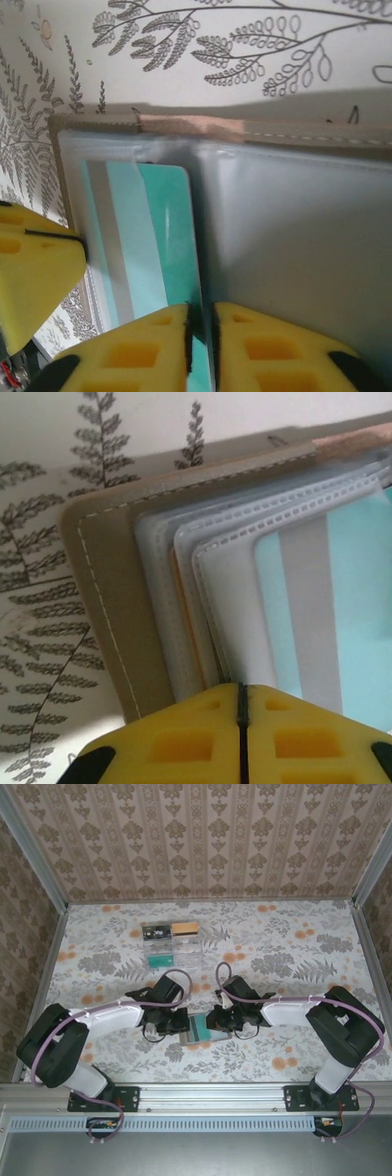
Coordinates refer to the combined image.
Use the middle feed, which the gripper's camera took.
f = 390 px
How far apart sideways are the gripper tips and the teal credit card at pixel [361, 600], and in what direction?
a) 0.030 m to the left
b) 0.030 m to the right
b
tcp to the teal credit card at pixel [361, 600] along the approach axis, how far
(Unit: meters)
0.015 m
